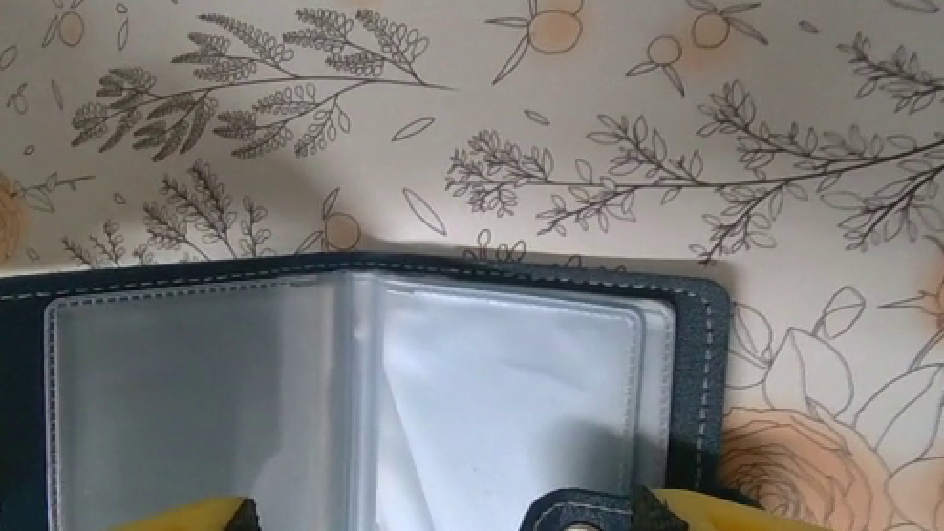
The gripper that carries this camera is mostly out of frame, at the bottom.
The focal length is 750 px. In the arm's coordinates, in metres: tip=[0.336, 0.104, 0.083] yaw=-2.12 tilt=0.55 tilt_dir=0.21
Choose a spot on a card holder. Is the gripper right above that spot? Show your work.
Card holder: at (396, 402)
Going straight down, the gripper lands at: (565, 401)
Gap right in the image ≈ -0.038 m
Gap up in the image ≈ -0.003 m
Image right, in the arm's axes = (cos(yaw), sin(yaw)) = (cos(-2.12), sin(-2.12)) = (-0.522, -0.853)
Image up, in the arm's axes = (-sin(yaw), cos(yaw)) = (0.853, -0.522)
Move = gap right * image right + gap up * image up = -0.038 * (-0.522, -0.853) + (-0.003) * (0.853, -0.522) = (0.017, 0.034) m
Goal = tip + move = (0.336, 0.104) + (0.017, 0.034) = (0.353, 0.138) m
Length of the move = sqrt(0.017^2 + 0.034^2) = 0.038 m
Lined up (within 0.02 m)? 0.038 >= 0.02, so no
